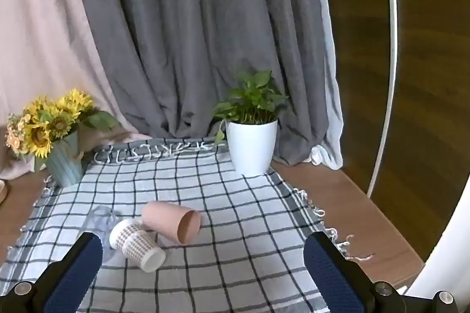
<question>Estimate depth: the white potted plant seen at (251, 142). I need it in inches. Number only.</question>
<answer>25.2</answer>
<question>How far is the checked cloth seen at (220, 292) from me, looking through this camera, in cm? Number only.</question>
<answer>38.4</answer>
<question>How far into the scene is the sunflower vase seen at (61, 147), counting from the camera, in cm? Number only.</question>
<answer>63.7</answer>
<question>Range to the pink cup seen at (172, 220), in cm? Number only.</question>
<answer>46.7</answer>
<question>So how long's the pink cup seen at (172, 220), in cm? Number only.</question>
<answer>12.2</answer>
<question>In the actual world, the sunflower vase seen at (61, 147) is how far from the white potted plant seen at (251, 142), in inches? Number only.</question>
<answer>20.3</answer>
